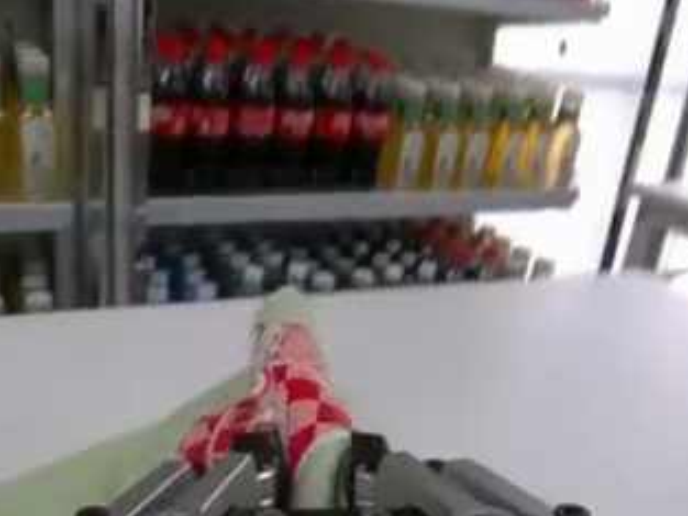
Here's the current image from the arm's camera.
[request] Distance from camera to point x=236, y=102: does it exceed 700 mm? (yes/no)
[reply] yes
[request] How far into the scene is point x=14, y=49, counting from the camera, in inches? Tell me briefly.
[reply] The estimated depth of point x=14, y=49 from the camera is 40.6 in.
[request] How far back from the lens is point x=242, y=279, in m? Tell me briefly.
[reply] The distance between the lens and point x=242, y=279 is 1.210 m.
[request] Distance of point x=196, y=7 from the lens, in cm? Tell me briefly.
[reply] The distance between the lens and point x=196, y=7 is 132.4 cm.
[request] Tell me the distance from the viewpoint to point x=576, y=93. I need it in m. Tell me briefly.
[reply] The depth of point x=576, y=93 is 1.468 m.
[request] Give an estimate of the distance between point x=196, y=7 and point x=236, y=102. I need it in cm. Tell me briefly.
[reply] The direct distance between point x=196, y=7 and point x=236, y=102 works out to 31.0 cm.
